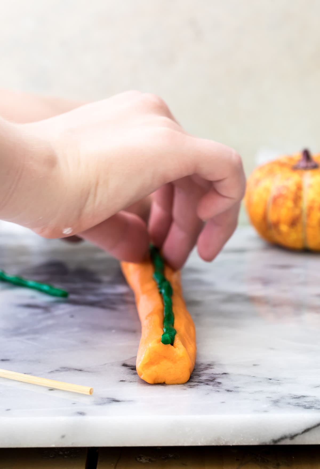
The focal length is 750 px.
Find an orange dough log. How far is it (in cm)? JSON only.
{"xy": [153, 328], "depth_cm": 34.5}
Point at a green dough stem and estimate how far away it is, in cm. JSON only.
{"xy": [164, 295], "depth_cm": 38.3}
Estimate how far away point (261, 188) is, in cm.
55.2
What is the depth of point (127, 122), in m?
0.36
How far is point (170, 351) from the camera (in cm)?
32.3
